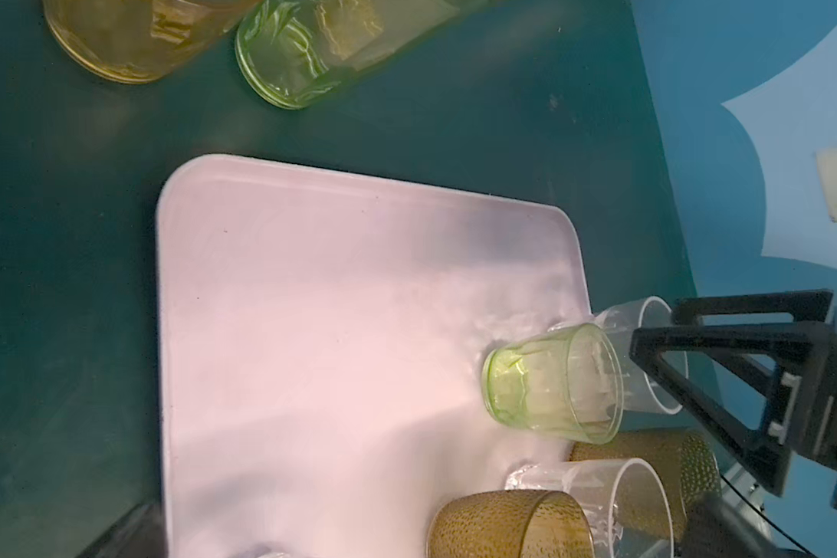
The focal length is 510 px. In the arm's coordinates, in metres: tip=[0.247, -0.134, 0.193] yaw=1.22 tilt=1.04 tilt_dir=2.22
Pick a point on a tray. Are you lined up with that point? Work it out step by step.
Tray: pixel (346, 291)
Spot straight below the gripper: (130, 471)
Offset right in the picture ≈ 0.102 m
Offset up in the picture ≈ 0.086 m
Picture right, in the arm's axes = (cos(yaw), sin(yaw)) = (cos(1.22), sin(1.22)) = (0.344, 0.939)
Picture up, in the arm's axes = (-sin(yaw), cos(yaw)) = (-0.939, 0.344)
Move = offset right * picture right + offset up * picture up = 0.102 * (0.344, 0.939) + 0.086 * (-0.939, 0.344) = (-0.046, 0.125) m
New position = tip + move = (0.247, -0.134) + (-0.046, 0.125) = (0.201, -0.009) m
Length of the move = sqrt((-0.046)^2 + 0.125^2) = 0.133 m
Lined up (within 0.02 m)? 0.133 >= 0.02, so no
